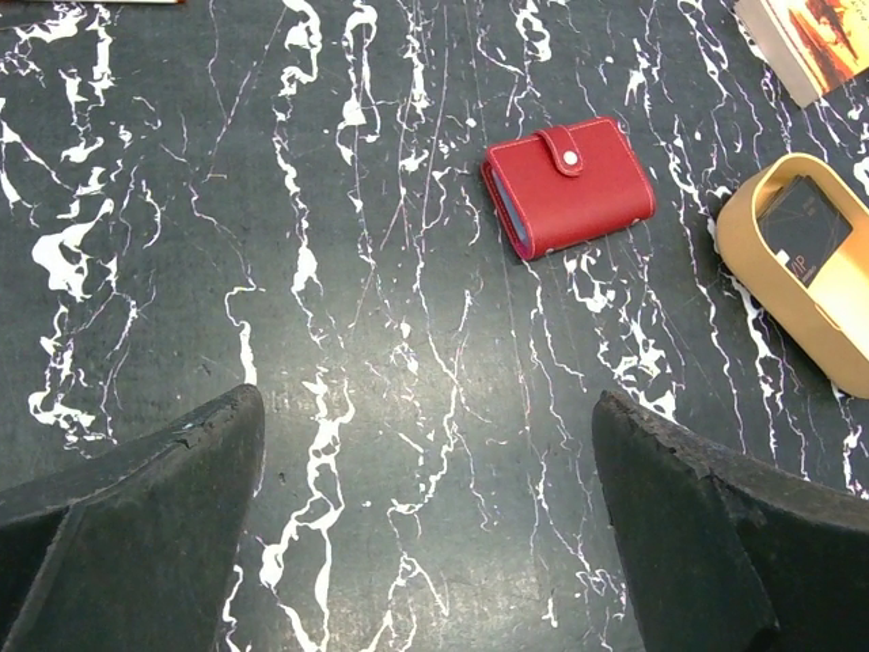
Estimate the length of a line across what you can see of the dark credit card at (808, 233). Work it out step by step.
Actual size ~ 5.9 cm
Edge pixels: (772, 198), (830, 255)
Size in pixels = sqrt((830 - 772)**2 + (255 - 198)**2) = 81 px
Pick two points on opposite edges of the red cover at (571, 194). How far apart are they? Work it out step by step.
Actual size ~ 7.7 cm
Edge pixels: (549, 128), (586, 239)
Size in pixels = sqrt((586 - 549)**2 + (239 - 128)**2) = 117 px
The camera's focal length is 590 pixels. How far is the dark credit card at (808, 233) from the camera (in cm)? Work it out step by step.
Depth = focal length * actual size / size in pixels = 590 * 5.9 / 81 = 43.0 cm
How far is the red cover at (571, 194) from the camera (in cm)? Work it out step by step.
Depth = focal length * actual size / size in pixels = 590 * 7.7 / 117 = 38.8 cm
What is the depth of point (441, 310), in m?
0.359
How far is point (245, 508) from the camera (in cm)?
13.3
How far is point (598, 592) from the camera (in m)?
0.347
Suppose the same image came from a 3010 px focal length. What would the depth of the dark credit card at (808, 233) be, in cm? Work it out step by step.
Depth = focal length * actual size / size in pixels = 3010 * 5.9 / 81 = 219.2 cm
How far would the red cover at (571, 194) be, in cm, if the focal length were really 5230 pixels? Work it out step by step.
Depth = focal length * actual size / size in pixels = 5230 * 7.7 / 117 = 344.2 cm
